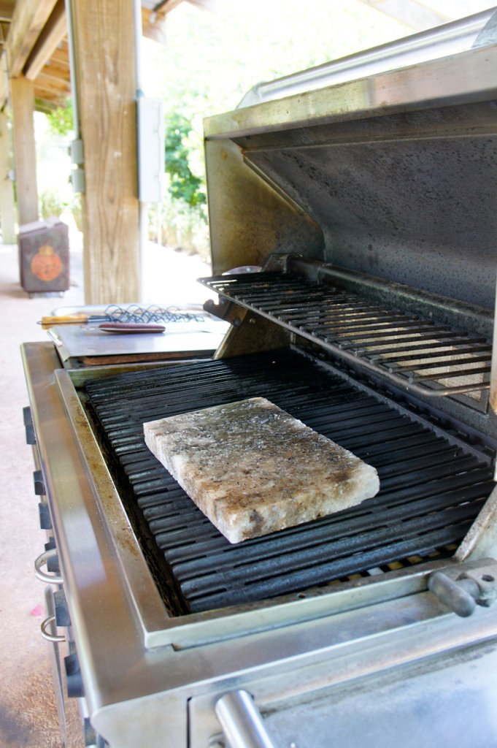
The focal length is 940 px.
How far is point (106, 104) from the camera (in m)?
2.37
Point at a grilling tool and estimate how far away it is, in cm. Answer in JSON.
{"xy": [125, 315], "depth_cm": 202.7}
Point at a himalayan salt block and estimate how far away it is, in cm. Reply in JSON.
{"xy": [257, 467], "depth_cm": 125.1}
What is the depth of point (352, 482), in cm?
120.1
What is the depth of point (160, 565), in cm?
113.5
